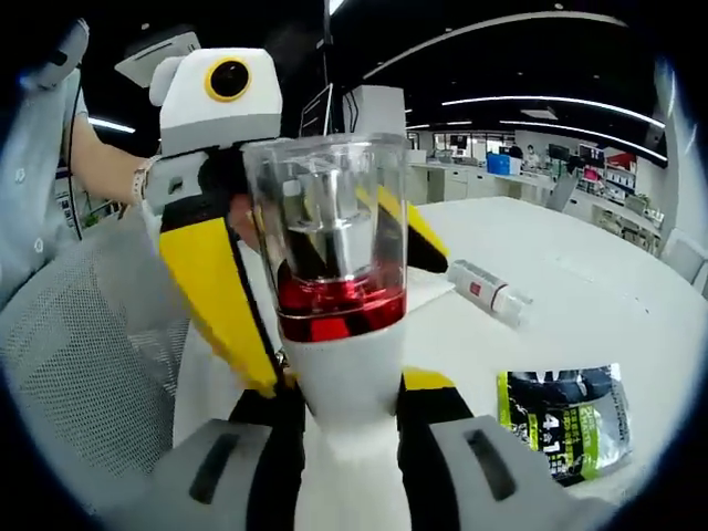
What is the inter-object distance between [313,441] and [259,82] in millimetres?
228

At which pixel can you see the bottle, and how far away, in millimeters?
[332,288], 62 millimeters

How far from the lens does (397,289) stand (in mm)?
68

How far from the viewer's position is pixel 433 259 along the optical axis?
104 millimetres

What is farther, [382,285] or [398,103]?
[398,103]

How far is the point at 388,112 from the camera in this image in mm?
3926

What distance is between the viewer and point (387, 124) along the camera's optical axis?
398.3cm

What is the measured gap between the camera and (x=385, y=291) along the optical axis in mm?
65

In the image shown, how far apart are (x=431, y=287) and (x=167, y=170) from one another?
0.293 meters

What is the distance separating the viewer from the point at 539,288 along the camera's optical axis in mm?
249

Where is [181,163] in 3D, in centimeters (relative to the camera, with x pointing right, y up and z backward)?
(-8.9, 5.3, -8.9)

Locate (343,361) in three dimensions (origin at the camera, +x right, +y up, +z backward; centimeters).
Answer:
(-0.3, -2.9, -6.6)

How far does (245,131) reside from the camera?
10.9cm

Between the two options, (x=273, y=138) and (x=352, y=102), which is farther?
(x=352, y=102)

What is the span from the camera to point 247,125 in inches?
4.25

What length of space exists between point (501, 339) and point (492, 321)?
0.093ft

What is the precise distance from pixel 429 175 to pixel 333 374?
3927 millimetres

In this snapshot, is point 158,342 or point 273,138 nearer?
point 273,138
